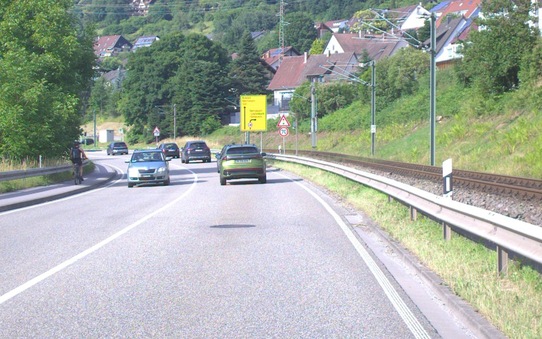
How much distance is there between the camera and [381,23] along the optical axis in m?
60.2

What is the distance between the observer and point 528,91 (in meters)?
66.7

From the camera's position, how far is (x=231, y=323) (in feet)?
32.1

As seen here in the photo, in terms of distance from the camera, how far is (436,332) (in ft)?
31.1

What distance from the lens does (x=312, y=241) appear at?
59.2ft

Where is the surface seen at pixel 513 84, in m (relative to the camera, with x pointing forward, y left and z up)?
(73.20, -14.92, 5.20)

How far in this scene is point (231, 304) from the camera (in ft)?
36.1

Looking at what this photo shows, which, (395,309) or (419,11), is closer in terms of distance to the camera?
(395,309)

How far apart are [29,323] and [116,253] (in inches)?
250

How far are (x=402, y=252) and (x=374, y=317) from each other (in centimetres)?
619

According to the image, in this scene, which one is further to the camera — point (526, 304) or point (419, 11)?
point (419, 11)

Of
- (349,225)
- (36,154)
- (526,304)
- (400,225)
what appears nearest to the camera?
(526,304)

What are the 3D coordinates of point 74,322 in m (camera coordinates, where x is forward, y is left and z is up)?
(9.83, 1.63, -1.26)

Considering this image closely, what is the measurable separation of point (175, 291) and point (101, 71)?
5356cm

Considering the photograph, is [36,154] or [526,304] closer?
[526,304]

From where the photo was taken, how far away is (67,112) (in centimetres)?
5071

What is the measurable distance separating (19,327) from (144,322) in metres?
1.03

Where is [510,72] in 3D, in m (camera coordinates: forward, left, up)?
(69.23, -13.93, 5.60)

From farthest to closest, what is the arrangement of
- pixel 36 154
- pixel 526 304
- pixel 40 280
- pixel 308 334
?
pixel 36 154, pixel 40 280, pixel 526 304, pixel 308 334

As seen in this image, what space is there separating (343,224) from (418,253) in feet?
19.8

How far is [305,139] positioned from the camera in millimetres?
65570

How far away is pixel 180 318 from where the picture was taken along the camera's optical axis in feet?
33.1

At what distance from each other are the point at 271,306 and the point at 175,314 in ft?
3.26
